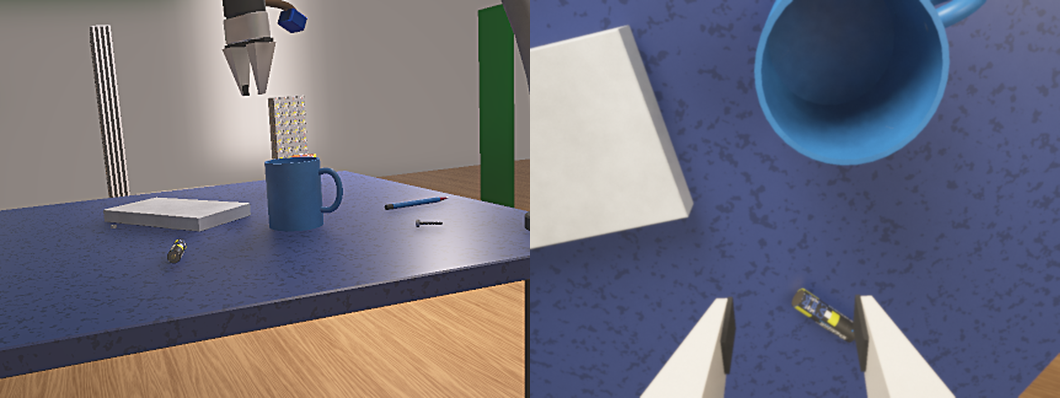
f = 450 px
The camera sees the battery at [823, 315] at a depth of 0.39 meters.
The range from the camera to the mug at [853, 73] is 0.31 meters.
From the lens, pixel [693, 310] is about 0.40 meters away.
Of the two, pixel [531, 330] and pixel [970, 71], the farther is pixel [531, 330].
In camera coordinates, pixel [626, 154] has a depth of 0.31 meters.
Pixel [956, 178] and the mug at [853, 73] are 0.12 meters apart.
